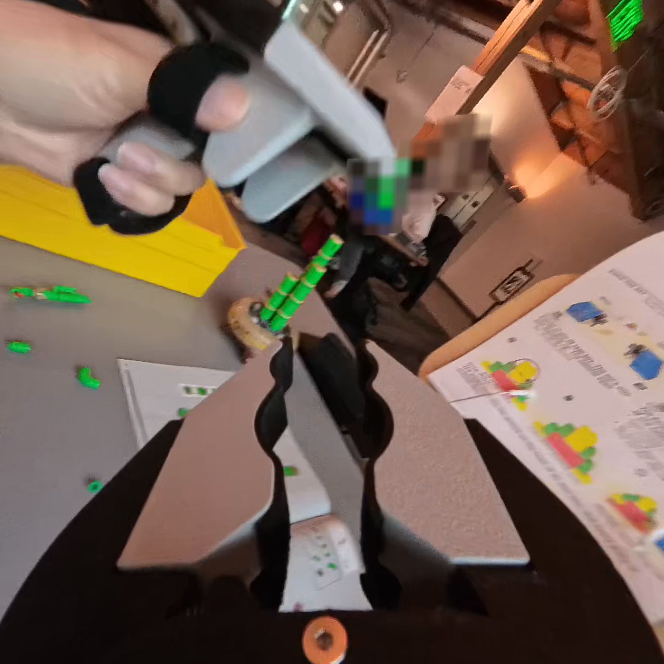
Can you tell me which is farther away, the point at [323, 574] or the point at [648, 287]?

point at [648, 287]

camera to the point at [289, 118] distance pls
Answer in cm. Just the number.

15.3

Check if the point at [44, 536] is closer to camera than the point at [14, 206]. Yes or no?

yes

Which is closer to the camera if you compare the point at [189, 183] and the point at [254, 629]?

point at [254, 629]

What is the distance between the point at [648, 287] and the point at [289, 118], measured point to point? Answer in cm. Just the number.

43.0

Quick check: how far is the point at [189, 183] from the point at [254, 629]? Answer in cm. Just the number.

19.6

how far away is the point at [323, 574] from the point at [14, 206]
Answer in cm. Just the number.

44.8

